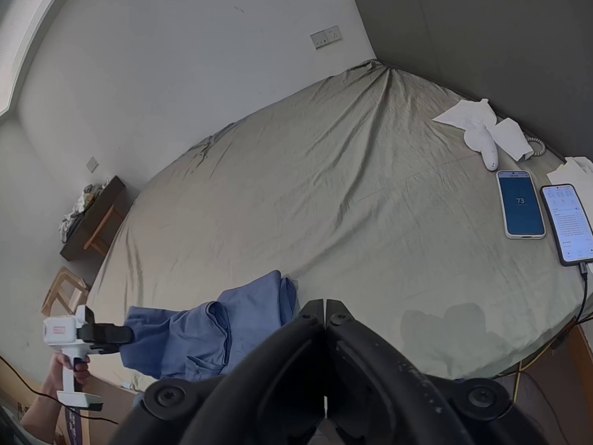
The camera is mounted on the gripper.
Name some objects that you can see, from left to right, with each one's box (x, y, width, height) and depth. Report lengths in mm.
1. blue folded cloth: [120, 271, 176, 110], 333 mm
2. white wall socket: [310, 25, 32, 24], 1118 mm
3. white handheld device: [464, 124, 34, 47], 409 mm
4. white smartphone: [496, 171, 49, 68], 280 mm

